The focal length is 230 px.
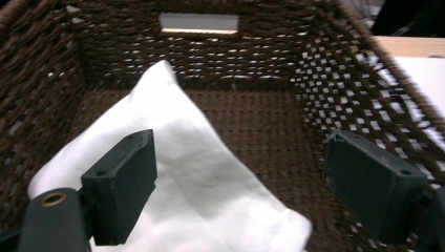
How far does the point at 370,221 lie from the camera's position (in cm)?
7.4

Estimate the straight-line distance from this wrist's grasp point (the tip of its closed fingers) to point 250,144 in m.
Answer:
0.128

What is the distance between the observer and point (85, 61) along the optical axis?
0.821 ft

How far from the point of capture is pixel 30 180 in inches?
6.52

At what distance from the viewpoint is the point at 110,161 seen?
7.4 centimetres

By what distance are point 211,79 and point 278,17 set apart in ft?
0.349

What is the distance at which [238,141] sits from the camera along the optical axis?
240mm

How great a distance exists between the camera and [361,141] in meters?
0.086

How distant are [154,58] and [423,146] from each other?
0.251m

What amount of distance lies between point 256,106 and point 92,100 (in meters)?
0.189

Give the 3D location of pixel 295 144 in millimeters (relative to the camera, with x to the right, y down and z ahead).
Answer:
(78, 19, 243)

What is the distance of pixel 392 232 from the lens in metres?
0.069

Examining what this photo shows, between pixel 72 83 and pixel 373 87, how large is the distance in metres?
0.270

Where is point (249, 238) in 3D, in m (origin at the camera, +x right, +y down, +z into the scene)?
(0.019, 0.080, 0.161)

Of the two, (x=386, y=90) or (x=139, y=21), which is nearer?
(x=386, y=90)

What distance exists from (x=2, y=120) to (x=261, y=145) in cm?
20.7

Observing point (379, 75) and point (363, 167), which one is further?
point (379, 75)

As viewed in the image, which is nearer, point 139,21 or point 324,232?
point 324,232

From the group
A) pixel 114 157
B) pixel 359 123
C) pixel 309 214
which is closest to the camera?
pixel 114 157

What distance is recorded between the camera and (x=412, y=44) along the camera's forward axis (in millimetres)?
450

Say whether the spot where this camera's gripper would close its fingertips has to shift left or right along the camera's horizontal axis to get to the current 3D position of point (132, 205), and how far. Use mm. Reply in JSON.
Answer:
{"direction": "left", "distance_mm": 40}

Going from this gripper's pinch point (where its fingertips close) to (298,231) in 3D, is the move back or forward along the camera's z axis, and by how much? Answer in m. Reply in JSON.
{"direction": "forward", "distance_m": 0.046}

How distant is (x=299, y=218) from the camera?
0.545 feet

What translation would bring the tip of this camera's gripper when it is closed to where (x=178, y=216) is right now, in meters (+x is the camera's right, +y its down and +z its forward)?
(-0.043, 0.062, 0.060)

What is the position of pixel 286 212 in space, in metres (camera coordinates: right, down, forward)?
(0.047, 0.064, 0.169)

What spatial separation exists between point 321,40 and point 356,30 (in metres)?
0.048

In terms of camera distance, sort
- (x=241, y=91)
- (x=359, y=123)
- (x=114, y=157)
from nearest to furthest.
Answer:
(x=114, y=157)
(x=359, y=123)
(x=241, y=91)
